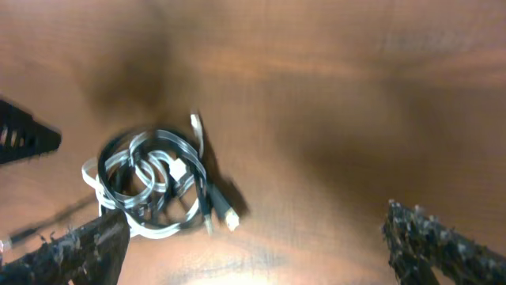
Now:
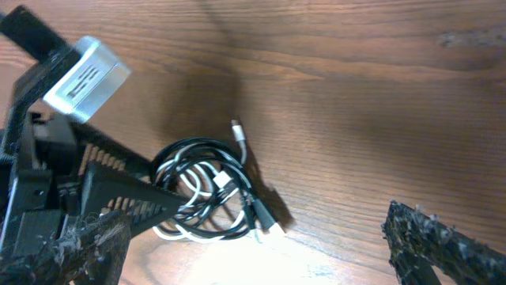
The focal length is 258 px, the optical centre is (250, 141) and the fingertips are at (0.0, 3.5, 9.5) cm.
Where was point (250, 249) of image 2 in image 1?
[205, 243]
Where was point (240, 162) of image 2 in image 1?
[198, 153]
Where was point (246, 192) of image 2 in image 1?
[202, 184]
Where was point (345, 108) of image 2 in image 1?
[300, 102]
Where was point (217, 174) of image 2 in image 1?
[173, 163]
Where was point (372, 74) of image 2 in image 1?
[323, 71]
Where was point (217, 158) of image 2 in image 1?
[173, 149]
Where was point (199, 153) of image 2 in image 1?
[154, 143]
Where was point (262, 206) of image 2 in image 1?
[218, 196]
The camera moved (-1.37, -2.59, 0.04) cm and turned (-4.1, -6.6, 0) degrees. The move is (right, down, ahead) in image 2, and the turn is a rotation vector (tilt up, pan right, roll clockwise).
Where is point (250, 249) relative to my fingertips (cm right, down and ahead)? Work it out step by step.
Same point in image 1: (205, 243)
Lens distortion: small
With the camera's turn undone = (205, 243) rotated by (4.1, 6.6, 0) degrees = (236, 221)
Parallax in y = 221 - 249 = -28 px
Pixels from centre = 221 - 141 = 80 px
Depth = (focal length · move down - pixels from centre · move ahead) / parallax = (258 · (-2.59) - 80 · 0.04) / (-28) = (-668.22 - 3.2) / (-28) = -671.42 / (-28) = 24.0 cm
Right of the camera = (x - centre x) · depth / focal length = (250 - 250) · 24.0 / 258 = 0.0 cm
Down from the camera = (y - centre y) · depth / focal length = (249 - 141) · 24.0 / 258 = 10.0 cm
Offset = (right, down, depth) - fingertips = (0.0, 10.0, 24.0) - (0.0, 3.5, 9.5) = (0.0, 6.5, 14.5) cm
Between the fingers? no
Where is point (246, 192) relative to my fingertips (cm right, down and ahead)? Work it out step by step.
Same point in image 1: (202, 184)
Lens distortion: small
With the camera's turn undone = (202, 184) rotated by (4.1, 6.6, 0) degrees = (233, 165)
Parallax in y = 165 - 192 = -27 px
Pixels from centre = 165 - 141 = 24 px
Depth = (focal length · move down - pixels from centre · move ahead) / parallax = (258 · (-2.59) - 24 · 0.04) / (-27) = (-668.22 - 0.96) / (-27) = -669.18 / (-27) = 24.8 cm
Right of the camera = (x - centre x) · depth / focal length = (246 - 250) · 24.8 / 258 = -0.4 cm
Down from the camera = (y - centre y) · depth / focal length = (192 - 141) · 24.8 / 258 = 4.9 cm
Offset = (right, down, depth) - fingertips = (-0.4, 4.9, 24.8) - (0.0, 3.5, 9.5) = (-0.4, 1.4, 15.3) cm
Between the fingers? no
